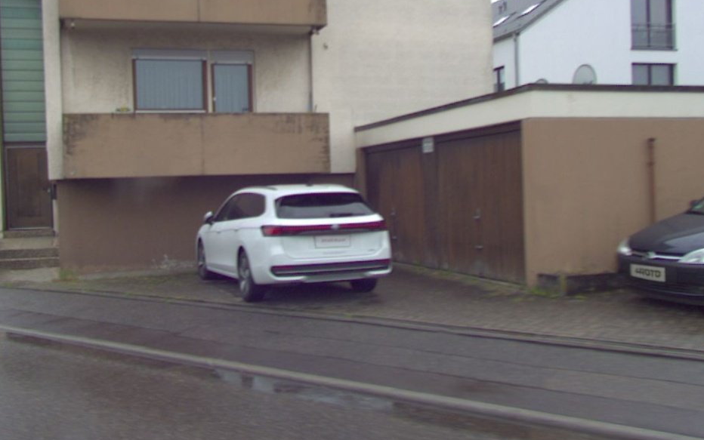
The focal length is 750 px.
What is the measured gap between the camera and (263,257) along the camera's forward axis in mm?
9046

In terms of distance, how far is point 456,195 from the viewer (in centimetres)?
1189

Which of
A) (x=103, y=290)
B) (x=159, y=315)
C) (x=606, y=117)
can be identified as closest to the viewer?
(x=159, y=315)

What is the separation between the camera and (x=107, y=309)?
389 inches

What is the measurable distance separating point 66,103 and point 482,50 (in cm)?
858

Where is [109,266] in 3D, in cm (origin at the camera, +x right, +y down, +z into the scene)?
(-451, 85, 1359)

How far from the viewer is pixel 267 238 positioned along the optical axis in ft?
29.5

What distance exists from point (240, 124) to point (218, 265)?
330cm

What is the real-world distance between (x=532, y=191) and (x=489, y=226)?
1.30m

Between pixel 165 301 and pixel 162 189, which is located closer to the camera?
pixel 165 301

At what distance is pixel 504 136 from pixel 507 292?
82.7 inches

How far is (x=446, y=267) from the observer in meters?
12.3

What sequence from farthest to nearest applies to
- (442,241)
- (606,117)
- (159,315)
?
(442,241) > (606,117) > (159,315)

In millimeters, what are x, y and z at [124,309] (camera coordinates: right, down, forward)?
(-3063, 1172, 9860)

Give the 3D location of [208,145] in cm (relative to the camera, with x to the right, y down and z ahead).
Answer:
(-256, -130, 1321)

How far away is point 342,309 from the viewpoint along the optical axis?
9035 mm

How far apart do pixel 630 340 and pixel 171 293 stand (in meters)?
6.16

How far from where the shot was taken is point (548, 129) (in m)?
9.85

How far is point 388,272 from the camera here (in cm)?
906

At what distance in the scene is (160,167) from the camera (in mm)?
12868

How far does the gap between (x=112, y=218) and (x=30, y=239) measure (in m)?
5.33

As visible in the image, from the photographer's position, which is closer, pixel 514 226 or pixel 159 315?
pixel 159 315

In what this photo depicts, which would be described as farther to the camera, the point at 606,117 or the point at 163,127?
the point at 163,127
